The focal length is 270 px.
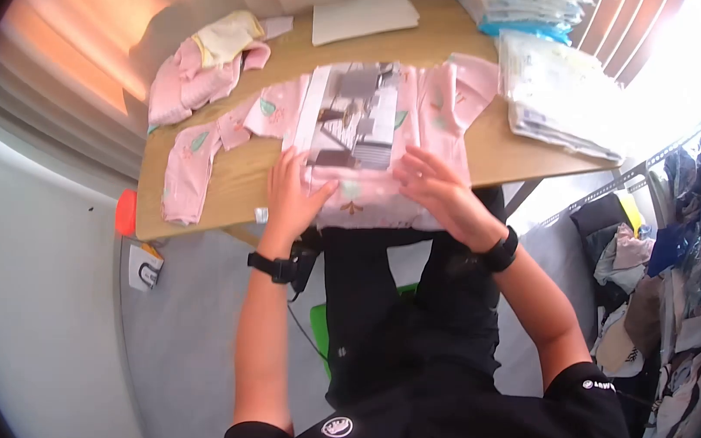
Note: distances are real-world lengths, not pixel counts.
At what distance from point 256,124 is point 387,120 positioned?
0.260m

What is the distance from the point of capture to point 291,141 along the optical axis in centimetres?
46.9

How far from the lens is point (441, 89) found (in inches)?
17.07

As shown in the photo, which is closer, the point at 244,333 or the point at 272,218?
the point at 244,333

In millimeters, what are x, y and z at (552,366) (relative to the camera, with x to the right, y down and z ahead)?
(274, 205, 242)

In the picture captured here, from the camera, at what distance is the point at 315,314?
713mm

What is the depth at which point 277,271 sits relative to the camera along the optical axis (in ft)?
1.171

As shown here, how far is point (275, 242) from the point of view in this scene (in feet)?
1.221

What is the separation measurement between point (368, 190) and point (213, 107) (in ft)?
1.499

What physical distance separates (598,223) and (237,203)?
1.394 m

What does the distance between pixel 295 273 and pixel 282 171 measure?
6.50 inches

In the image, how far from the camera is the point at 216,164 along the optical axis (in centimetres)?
50.6

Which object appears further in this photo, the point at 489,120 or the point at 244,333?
the point at 489,120

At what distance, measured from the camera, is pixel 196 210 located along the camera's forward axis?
473mm

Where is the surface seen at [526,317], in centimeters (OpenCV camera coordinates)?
(25.3, 14.5, 30.4)

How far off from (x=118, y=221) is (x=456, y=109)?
96.03 inches

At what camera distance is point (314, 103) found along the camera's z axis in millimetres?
482

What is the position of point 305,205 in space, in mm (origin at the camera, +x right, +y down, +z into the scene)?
(-68, -20, 400)

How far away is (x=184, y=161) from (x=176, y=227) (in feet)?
0.522

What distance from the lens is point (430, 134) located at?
1.378 ft
